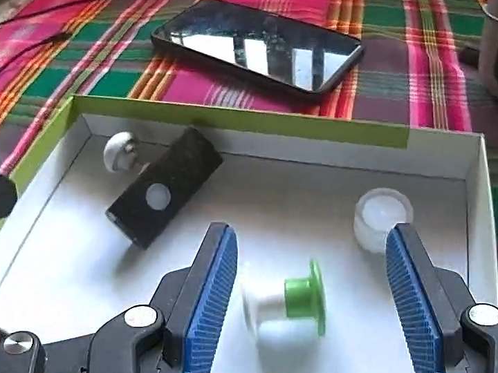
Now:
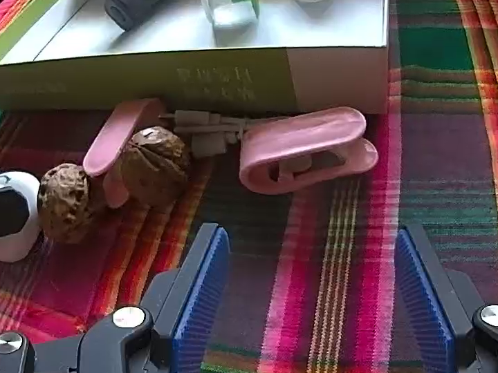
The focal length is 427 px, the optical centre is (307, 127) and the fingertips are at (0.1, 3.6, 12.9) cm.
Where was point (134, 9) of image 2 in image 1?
[144, 224]
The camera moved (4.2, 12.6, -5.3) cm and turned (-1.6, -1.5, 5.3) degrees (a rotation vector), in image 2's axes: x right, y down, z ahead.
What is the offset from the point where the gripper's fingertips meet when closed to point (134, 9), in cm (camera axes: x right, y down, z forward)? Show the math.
Match in image 1: (144, 224)
Lens distortion: too large to triangulate
Depth ≈ 24.7 cm
Right of the camera ≈ -11.0 cm
Down from the camera ≈ -7.5 cm
Offset = (right, down, depth) - fingertips = (-11.0, -7.5, 24.7) - (0.1, 3.6, 12.9) = (-11.1, -11.1, 11.8) cm
Is that point where the fingertips would close? no
